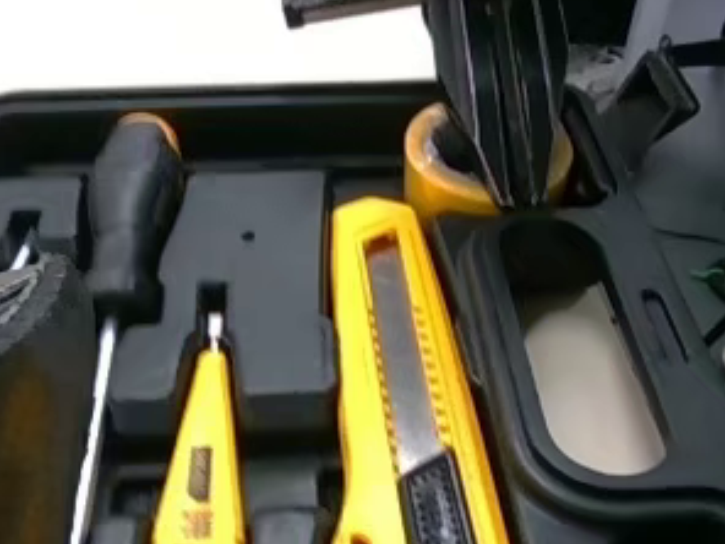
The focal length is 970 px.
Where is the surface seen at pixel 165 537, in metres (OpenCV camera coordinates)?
(-0.039, 0.052, 0.186)

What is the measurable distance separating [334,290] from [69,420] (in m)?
0.158

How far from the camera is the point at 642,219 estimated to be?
0.832 ft

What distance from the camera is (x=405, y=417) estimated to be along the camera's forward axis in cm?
20.8

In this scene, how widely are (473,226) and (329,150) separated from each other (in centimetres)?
6.2

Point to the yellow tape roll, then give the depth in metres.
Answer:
(439,162), 0.272 metres

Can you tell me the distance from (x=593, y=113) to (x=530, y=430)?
5.00 inches

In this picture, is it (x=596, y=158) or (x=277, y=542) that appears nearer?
(x=277, y=542)

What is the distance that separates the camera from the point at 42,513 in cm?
7.8

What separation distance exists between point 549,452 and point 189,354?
8.8cm

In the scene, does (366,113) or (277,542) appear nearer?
(277,542)

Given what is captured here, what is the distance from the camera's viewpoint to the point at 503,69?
0.834 feet

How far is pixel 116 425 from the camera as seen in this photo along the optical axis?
21.3cm

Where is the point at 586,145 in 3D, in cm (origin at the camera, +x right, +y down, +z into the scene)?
(6.4, -3.6, 27.9)

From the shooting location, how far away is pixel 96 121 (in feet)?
0.958

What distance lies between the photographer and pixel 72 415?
8.9 centimetres

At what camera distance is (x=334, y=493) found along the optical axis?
21.3 cm

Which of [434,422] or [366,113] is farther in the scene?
[366,113]
